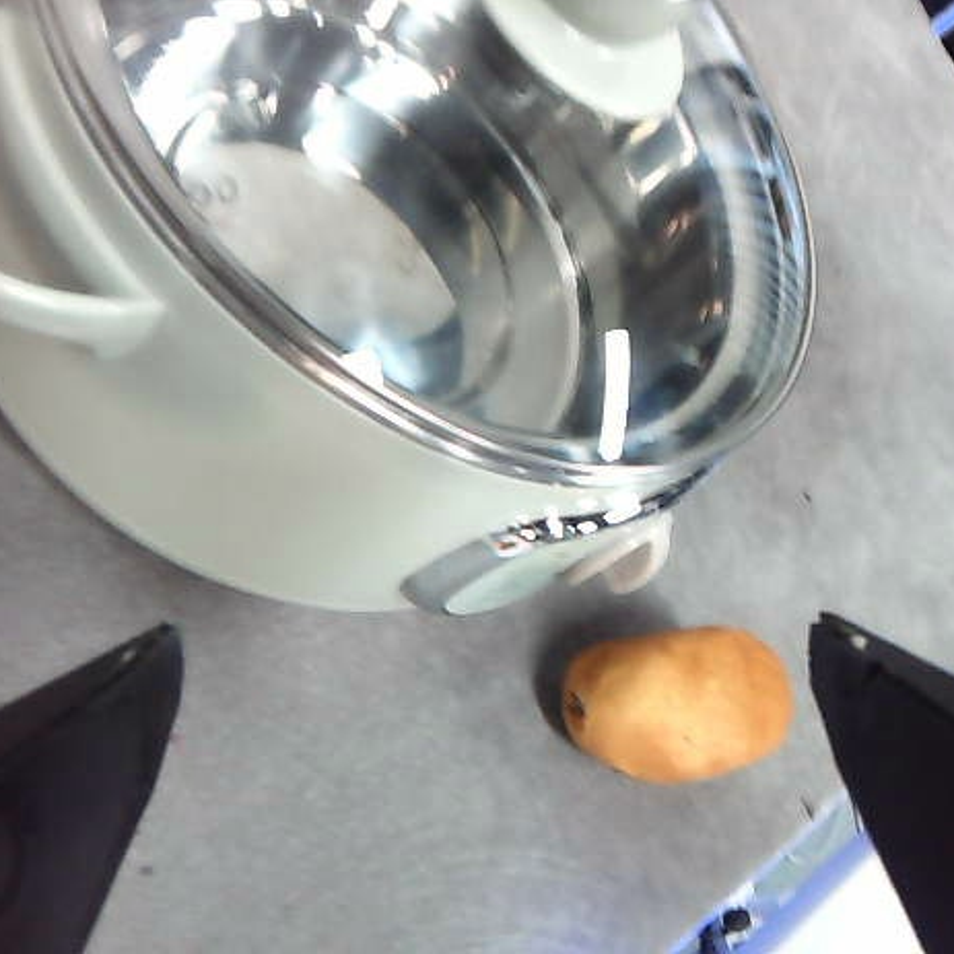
How far apart are the lid at (553, 285) and the orange-brown oval potato at (691, 705) in real space, point to point?
(A) 267 millimetres (B) 172 millimetres (C) 111 millimetres (D) 414 millimetres

(B) 172 millimetres

Width of the orange-brown oval potato at (691, 705) please.
(A) 82 millimetres (B) 54 millimetres

(B) 54 millimetres

